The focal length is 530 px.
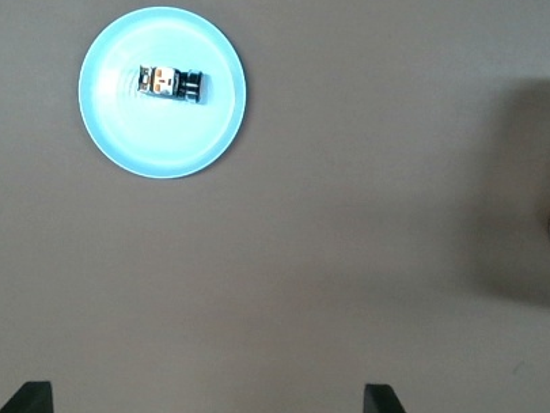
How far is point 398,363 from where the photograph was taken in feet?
2.118

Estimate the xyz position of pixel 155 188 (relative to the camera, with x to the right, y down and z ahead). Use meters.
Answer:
(-0.139, -0.021, 0.606)

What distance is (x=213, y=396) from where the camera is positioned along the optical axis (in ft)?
2.114

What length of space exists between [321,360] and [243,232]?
0.184 metres

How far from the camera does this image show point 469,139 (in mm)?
610

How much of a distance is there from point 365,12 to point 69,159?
37.3 cm

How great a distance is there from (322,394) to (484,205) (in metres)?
0.296

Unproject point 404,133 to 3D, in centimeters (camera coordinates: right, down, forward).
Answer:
(14.5, -8.2, 60.7)

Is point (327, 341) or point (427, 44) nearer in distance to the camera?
point (427, 44)

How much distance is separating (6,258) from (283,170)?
0.349 m

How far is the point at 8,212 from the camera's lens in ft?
1.984

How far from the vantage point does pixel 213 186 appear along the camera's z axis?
0.608 m

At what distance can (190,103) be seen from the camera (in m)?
0.587

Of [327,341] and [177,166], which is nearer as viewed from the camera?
[177,166]

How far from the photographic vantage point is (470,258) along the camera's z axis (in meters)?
0.629

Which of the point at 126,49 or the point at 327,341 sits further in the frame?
the point at 327,341

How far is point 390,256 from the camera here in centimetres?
62.6

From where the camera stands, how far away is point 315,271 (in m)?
0.626

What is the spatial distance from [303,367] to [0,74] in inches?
19.52

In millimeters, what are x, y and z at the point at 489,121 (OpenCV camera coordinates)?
(241, -95, 608)

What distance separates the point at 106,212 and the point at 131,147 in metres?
0.084
